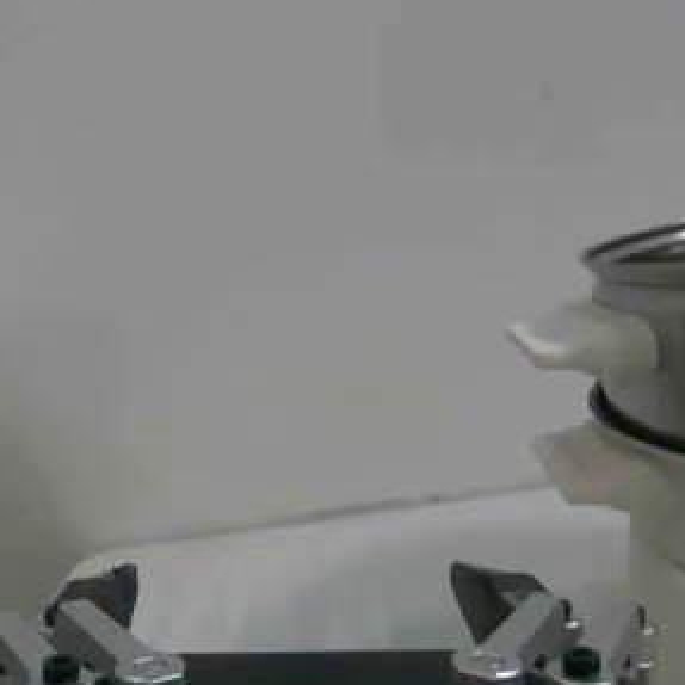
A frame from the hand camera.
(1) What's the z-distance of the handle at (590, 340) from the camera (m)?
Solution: 0.320
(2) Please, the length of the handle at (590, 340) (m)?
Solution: 0.065
